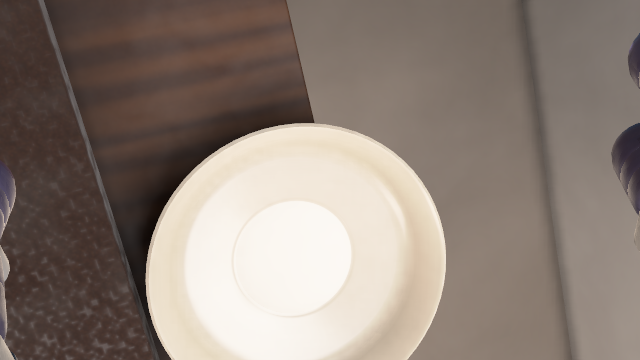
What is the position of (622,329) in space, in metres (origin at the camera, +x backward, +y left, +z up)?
(-1.136, -0.587, -0.290)

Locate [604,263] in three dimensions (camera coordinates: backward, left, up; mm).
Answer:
(-1136, -552, -162)

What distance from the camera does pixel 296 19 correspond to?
108.5cm

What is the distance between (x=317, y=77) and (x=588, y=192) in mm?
565

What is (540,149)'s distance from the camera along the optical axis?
124.1cm

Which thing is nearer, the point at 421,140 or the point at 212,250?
the point at 212,250

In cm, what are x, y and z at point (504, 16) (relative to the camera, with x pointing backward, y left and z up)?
(-117.0, -36.9, 32.7)

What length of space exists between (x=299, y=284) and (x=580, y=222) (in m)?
0.96

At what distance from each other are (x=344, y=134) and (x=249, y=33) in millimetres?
86

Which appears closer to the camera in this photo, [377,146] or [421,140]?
[377,146]

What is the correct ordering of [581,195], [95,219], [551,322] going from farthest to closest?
[551,322] → [581,195] → [95,219]

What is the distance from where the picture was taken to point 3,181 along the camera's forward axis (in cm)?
12.4

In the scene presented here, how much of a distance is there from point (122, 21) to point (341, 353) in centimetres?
24.7

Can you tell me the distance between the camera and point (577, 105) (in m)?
1.09

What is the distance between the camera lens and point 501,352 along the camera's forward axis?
4.301 ft

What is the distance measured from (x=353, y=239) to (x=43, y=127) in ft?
0.64

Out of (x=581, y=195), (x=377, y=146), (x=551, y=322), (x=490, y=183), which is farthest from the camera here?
(x=551, y=322)

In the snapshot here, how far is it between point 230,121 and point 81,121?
0.282 feet

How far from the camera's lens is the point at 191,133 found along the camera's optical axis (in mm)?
357

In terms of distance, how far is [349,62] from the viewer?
3.675 ft

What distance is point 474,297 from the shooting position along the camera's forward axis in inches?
50.03

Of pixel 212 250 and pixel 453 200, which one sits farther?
pixel 453 200

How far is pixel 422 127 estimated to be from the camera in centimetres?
117.5
